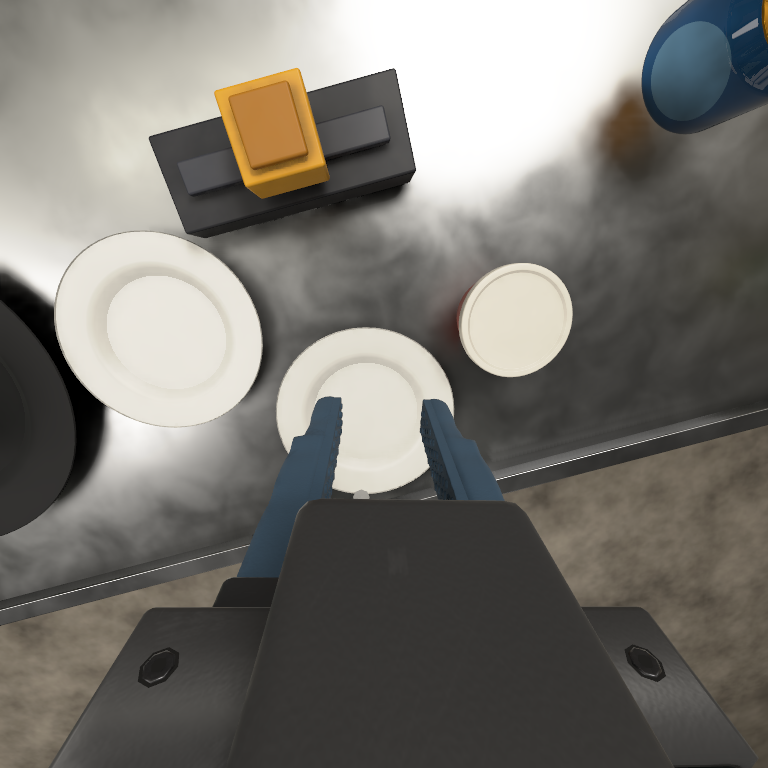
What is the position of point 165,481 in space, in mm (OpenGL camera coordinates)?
(-223, -99, -367)

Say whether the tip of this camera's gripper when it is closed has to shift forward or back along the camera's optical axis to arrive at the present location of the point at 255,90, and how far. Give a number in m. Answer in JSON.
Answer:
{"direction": "forward", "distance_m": 0.035}

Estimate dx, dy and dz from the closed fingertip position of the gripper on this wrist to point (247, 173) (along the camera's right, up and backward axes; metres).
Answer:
(-0.083, 0.143, -0.052)

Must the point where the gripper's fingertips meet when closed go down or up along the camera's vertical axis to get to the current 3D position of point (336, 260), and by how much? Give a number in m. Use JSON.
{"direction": "up", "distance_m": 0.122}

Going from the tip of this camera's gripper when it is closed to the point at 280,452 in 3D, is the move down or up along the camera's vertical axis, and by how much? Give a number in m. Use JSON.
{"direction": "down", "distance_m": 0.055}

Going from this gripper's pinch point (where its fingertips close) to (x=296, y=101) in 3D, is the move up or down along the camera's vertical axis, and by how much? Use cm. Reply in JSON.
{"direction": "up", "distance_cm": 18.0}

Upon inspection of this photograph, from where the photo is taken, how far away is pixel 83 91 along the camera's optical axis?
269 millimetres

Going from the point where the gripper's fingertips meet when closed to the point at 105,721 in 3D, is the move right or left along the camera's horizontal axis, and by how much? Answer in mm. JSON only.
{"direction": "left", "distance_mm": 32}

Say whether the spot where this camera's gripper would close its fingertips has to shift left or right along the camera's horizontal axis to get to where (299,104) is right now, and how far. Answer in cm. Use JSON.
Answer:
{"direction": "left", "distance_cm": 4.9}

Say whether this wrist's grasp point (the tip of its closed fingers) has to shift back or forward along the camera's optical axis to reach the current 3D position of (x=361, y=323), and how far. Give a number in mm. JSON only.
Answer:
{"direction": "forward", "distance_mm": 165}

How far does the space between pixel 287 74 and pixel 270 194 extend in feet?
0.22

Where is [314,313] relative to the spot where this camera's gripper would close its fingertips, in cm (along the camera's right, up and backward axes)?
(-6.2, 7.8, -15.9)

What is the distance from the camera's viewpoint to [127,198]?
29.1 centimetres

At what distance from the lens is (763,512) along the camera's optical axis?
5.180ft

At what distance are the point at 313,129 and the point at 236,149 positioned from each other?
0.05 metres

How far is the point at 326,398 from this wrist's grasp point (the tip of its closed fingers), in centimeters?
2.7

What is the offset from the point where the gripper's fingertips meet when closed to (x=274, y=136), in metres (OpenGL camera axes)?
(-0.063, 0.159, -0.042)

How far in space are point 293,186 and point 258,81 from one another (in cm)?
5.7

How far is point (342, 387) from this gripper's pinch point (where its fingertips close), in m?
0.18

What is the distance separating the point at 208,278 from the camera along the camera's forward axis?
0.984 ft
